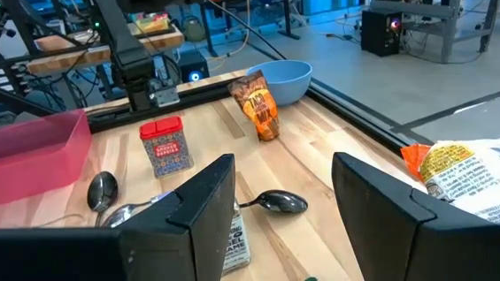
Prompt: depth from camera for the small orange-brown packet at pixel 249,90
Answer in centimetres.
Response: 51.0 centimetres

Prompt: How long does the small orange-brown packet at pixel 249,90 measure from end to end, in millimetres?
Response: 123 millimetres

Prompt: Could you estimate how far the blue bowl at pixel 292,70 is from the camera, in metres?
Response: 0.691 metres

